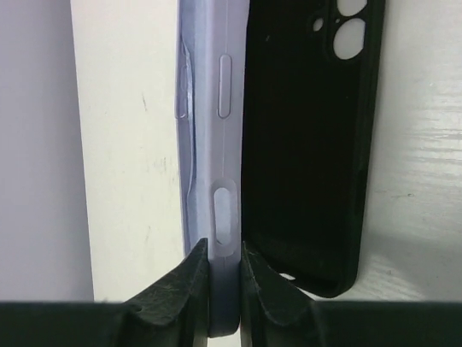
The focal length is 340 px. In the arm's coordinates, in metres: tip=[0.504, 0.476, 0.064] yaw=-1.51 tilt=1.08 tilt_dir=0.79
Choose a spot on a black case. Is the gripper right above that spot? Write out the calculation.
Black case: at (308, 104)
Where the gripper would land: (293, 231)
Error right in the picture ≈ 0.009 m
Error up in the picture ≈ 0.064 m
Picture right, in the arm's axes = (cos(yaw), sin(yaw)) = (cos(-1.51), sin(-1.51)) = (0.061, -0.998)
Picture up, in the arm's axes = (-sin(yaw), cos(yaw)) = (0.998, 0.061)
Move = error right × picture right + error up × picture up = 0.009 × (0.061, -0.998) + 0.064 × (0.998, 0.061) = (0.064, -0.005) m
Target = tip + move = (0.504, 0.476) + (0.064, -0.005) = (0.568, 0.471) m
Distance to move = √(0.064² + (-0.005)²) = 0.064 m
Lined up (within 0.02 m)? 0.064 ≥ 0.02, so no
